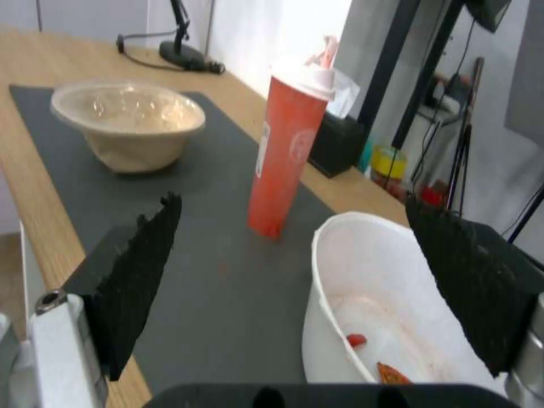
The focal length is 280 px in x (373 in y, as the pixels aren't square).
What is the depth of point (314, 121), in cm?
34.1
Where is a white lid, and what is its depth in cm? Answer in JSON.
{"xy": [312, 80], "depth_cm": 31.9}
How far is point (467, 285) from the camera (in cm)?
9.0
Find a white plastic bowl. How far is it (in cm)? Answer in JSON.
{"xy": [374, 289], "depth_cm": 36.5}
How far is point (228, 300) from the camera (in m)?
0.320
